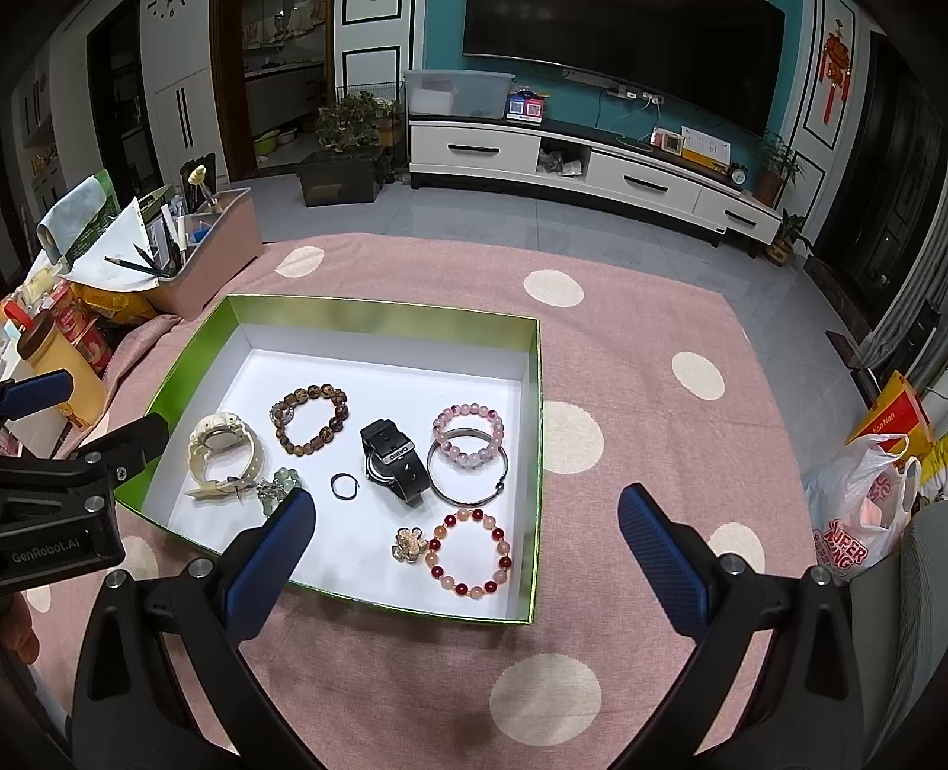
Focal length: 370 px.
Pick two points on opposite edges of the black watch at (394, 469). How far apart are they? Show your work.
Actual size ≈ 5.5 cm
Edges: (372, 423), (411, 502)
Size in the image = √((411 - 372)² + (502 - 423)²) = 88 px
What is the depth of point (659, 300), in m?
0.418
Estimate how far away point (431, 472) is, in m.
0.256
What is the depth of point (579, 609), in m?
0.200
